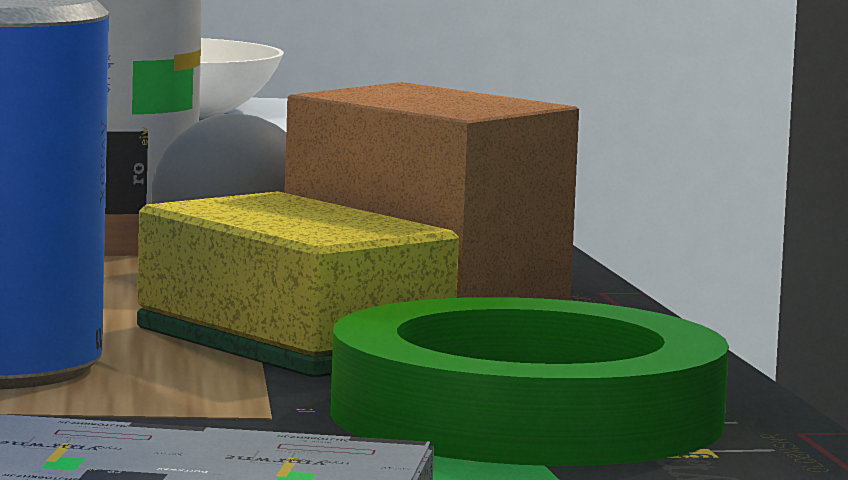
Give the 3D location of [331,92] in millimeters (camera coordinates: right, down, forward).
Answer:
(-30, -48, 1047)

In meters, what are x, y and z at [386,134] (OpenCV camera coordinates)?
(-0.012, -0.033, 1.013)

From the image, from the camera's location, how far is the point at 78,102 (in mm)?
916

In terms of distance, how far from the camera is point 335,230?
973 mm

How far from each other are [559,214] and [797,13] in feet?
1.193

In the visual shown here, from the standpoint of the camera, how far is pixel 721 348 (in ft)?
2.944

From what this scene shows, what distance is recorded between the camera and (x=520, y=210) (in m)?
1.018

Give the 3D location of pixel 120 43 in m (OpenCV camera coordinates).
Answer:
(-0.106, -0.069, 1.122)

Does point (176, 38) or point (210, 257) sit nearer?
point (210, 257)

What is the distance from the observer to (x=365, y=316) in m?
0.924

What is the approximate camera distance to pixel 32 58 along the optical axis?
0.902 meters

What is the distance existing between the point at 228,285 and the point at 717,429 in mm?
169

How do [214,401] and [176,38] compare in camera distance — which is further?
[176,38]

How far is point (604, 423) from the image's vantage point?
85.6cm

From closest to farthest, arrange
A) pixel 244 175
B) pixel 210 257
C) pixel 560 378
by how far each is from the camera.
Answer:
pixel 560 378, pixel 210 257, pixel 244 175

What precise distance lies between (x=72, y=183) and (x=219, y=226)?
0.072 meters

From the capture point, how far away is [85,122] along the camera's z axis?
3.017 ft

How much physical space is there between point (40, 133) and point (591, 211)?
128.94 inches

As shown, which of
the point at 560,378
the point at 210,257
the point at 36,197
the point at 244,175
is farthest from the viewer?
the point at 244,175

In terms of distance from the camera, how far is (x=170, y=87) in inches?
44.70

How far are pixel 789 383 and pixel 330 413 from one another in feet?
1.669

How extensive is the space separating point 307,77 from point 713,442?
3590 mm
